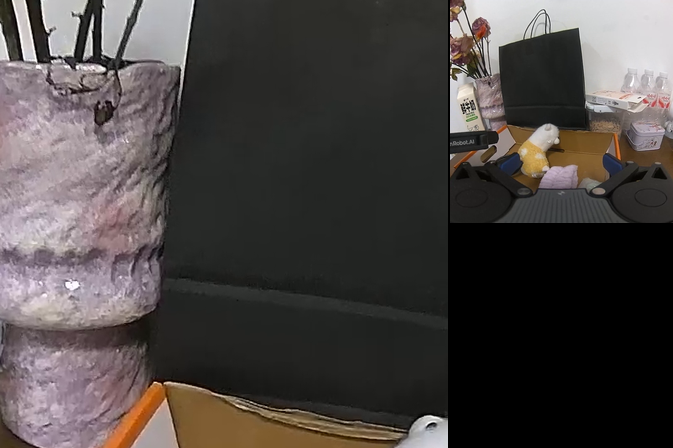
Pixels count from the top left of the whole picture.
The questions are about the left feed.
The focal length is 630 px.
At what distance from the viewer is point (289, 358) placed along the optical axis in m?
0.34

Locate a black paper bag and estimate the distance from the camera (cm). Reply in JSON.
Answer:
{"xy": [407, 185], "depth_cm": 30.9}

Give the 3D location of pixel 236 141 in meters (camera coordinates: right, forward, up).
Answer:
(0.006, 0.320, 0.043)

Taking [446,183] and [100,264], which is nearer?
[446,183]

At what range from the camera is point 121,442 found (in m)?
0.28

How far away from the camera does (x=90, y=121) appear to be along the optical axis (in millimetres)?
317

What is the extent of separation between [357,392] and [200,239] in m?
0.12

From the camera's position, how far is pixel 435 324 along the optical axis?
318mm

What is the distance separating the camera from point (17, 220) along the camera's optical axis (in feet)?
1.06

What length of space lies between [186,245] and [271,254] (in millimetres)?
45

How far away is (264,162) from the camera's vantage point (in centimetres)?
32.0

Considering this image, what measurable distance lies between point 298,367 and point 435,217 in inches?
4.35

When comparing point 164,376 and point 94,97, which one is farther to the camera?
point 164,376

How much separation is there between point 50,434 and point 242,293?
0.16m

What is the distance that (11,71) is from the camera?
0.30 meters

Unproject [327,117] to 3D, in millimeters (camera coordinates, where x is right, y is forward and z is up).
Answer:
(51, 311, 54)

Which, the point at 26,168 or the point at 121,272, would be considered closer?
the point at 26,168

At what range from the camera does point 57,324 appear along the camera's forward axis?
335mm
